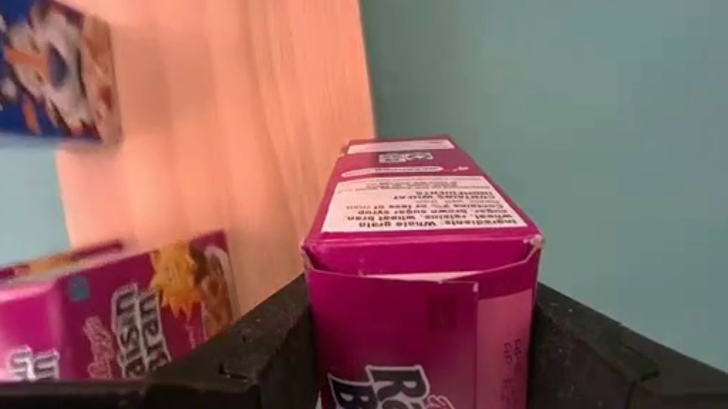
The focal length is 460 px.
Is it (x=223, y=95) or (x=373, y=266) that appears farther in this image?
(x=223, y=95)

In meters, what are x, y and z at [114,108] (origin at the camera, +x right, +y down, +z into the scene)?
(-0.143, -0.055, 0.264)

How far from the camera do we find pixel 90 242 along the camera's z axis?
27.8 centimetres

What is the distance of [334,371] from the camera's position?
83 millimetres

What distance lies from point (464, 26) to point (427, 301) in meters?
0.24

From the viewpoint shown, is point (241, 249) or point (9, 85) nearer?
point (9, 85)

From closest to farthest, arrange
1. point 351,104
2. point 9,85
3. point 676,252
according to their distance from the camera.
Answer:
point 9,85 → point 351,104 → point 676,252

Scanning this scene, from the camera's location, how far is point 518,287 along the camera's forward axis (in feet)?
0.25

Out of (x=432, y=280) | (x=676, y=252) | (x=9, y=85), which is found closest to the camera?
(x=432, y=280)

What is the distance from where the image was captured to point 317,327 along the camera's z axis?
0.276 feet

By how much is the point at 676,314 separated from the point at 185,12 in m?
0.34

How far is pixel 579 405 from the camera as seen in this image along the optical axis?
0.226 feet

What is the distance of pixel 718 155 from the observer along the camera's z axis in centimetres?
26.3

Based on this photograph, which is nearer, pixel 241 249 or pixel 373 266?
pixel 373 266

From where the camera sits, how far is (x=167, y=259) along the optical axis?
0.21m

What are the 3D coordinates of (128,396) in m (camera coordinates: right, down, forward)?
(-0.018, 0.015, 0.035)

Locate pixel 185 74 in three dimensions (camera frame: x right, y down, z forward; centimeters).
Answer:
(-10.1, -7.4, 26.2)

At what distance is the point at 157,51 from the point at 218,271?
131mm

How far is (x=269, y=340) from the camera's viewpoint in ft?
0.23

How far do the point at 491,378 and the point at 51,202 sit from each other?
1.153 feet

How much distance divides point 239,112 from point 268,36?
0.147 feet

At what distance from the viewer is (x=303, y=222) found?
25.8cm

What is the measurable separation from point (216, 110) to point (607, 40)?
23.0 cm
